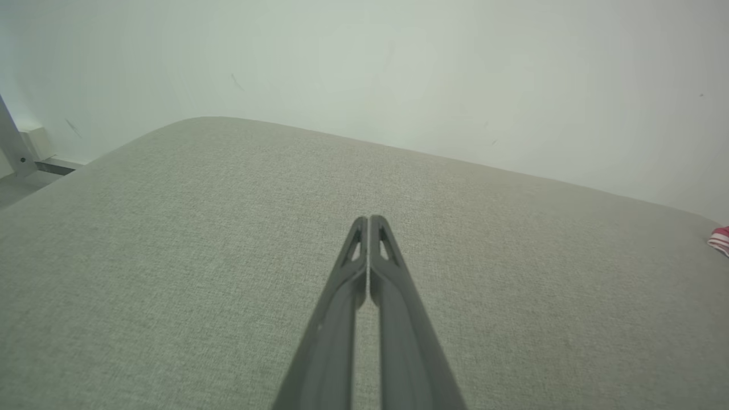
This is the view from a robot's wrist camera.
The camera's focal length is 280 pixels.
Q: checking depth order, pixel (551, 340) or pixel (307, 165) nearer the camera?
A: pixel (551, 340)
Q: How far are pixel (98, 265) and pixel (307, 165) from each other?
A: 22 centimeters or so.
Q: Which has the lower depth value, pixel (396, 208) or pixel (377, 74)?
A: Should be pixel (396, 208).
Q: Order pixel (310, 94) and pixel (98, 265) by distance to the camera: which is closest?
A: That would be pixel (98, 265).
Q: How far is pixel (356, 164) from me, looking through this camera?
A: 37 centimeters.
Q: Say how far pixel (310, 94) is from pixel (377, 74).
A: Approximately 15 centimeters.
